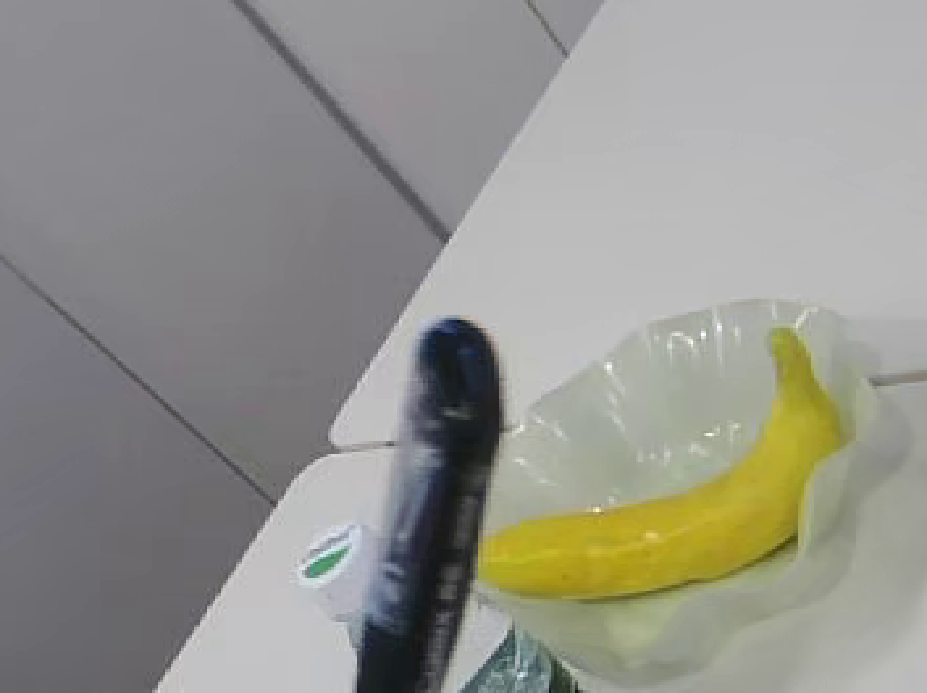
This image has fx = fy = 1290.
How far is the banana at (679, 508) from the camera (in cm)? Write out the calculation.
Physical size: about 15.5 cm
Endpoints: (558, 597), (830, 399)
Size in the image = sqrt((830 - 558)^2 + (597 - 399)^2) = 336 px
Depth = focal length * physical size / size in the image = 1290 * 15.5 / 336 = 59.5 cm
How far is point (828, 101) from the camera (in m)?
0.811
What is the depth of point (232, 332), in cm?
155.8
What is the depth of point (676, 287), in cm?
78.1
